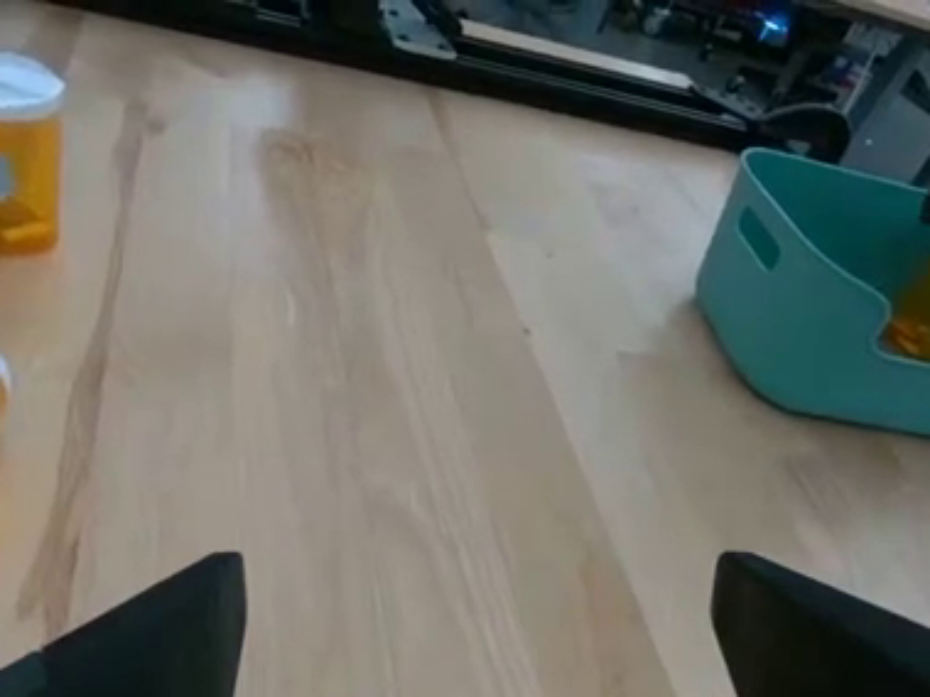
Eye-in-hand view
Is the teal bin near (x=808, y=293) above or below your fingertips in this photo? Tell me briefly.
The teal bin near (x=808, y=293) appears above the fingertips in the photo.

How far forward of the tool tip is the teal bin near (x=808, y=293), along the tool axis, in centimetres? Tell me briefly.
The approach-axis offset between the TCP and the teal bin near (x=808, y=293) is 25.9 centimetres.

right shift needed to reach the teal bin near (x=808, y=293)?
Yes.

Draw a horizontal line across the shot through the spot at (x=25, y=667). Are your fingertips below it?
No.

